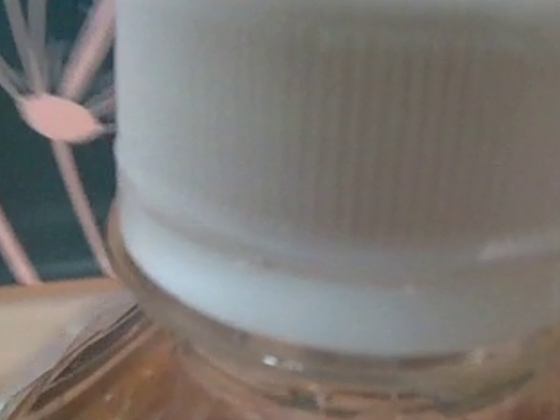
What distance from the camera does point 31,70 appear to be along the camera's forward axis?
394 millimetres

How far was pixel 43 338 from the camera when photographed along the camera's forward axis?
0.54 meters

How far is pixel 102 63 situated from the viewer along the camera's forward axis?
39.6 cm

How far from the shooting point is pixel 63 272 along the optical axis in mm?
497

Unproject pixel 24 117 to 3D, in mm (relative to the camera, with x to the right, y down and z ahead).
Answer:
(-145, -53, 413)

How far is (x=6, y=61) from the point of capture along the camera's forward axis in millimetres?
389

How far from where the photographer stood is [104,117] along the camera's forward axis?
16.48 inches

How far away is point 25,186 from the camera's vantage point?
445 millimetres

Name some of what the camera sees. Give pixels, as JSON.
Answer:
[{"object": "bottle", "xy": [378, 242]}]

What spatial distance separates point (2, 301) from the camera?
0.51 m
